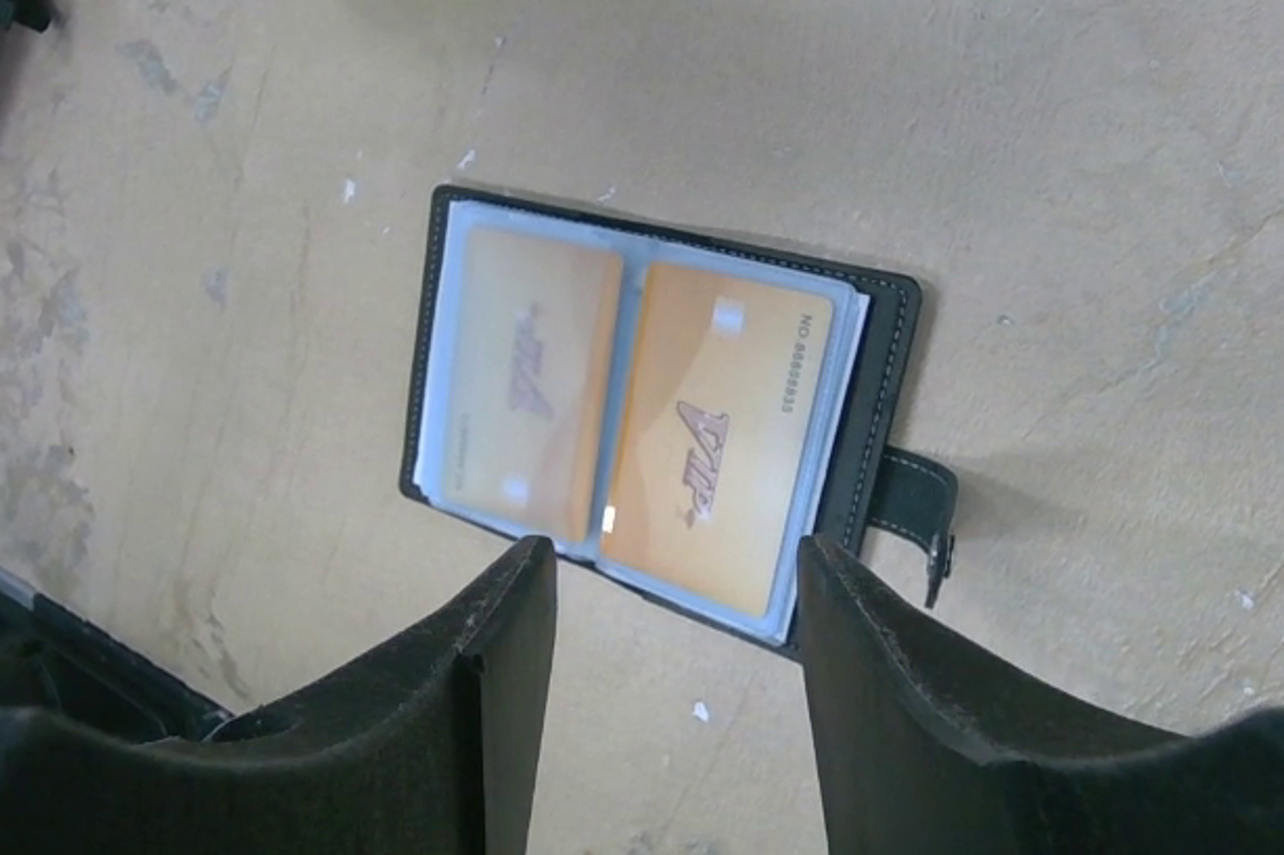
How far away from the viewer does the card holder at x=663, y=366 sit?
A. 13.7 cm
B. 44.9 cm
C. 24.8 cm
C

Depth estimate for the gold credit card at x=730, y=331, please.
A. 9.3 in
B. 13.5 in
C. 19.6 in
A

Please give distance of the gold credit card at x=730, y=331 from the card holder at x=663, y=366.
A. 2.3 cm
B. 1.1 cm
A

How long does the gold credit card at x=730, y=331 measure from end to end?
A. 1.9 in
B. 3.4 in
B

